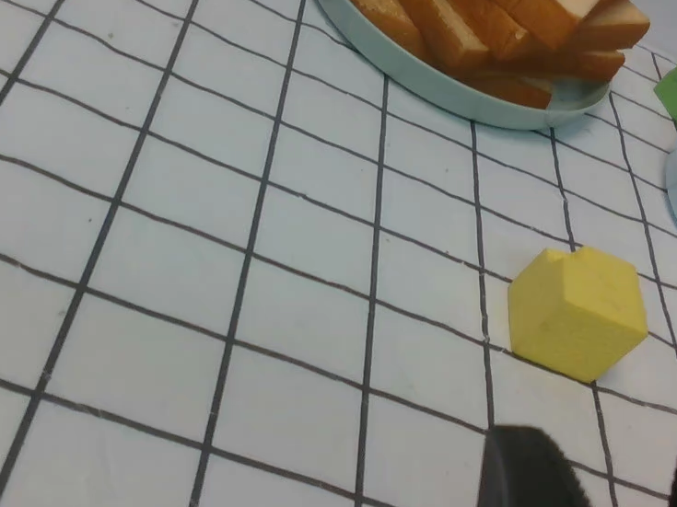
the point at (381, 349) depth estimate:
307 mm.
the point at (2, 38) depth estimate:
328 mm.
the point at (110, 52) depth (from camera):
355 mm.
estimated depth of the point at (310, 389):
278 mm.
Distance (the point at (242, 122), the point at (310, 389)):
138 mm.
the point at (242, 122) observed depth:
364 mm.
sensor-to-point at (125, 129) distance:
326 mm.
